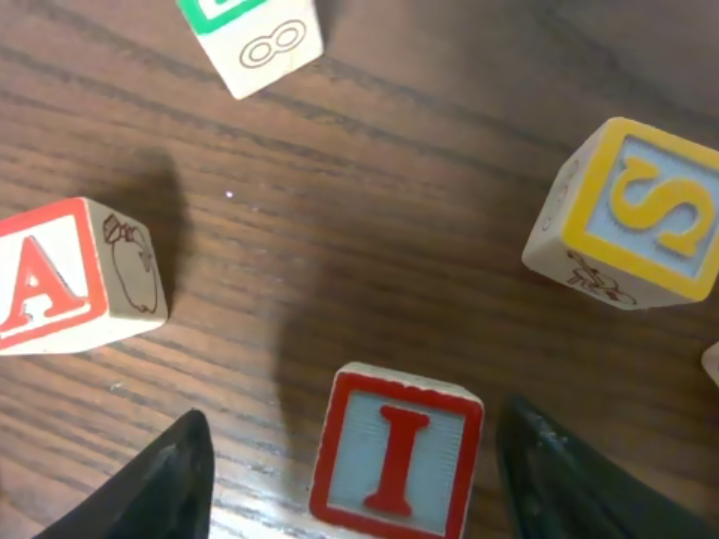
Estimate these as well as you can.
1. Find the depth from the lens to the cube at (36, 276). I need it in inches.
4.1 in.
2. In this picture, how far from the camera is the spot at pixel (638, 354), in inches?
4.8 in.
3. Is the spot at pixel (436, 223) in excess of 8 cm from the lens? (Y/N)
Y.
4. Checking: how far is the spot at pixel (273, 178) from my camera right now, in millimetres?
135 mm.
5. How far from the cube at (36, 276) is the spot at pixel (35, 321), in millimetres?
10 mm.
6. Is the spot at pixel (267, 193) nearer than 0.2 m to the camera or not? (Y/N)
Y.
